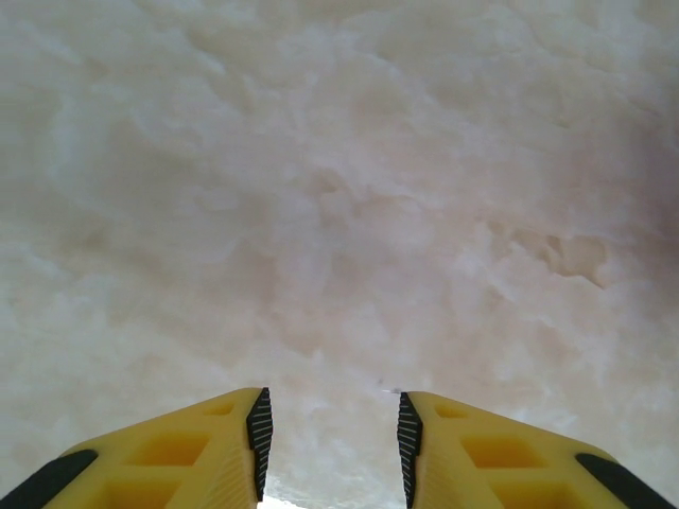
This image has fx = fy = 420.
Query: How much is the distance from the point at 453,398 to the point at 464,64? Give it in cm.
Result: around 18.2 centimeters
Query: How far away from the viewer does the point at 263,276 sit? Give it in cm.
Result: around 20.3 centimeters
Query: which one is more distant the point at 56,373 or the point at 453,398
Result: the point at 453,398
Query: What distance is there between the point at 667,237 and the point at 508,454? Give it in cm.
Result: around 25.0 centimeters
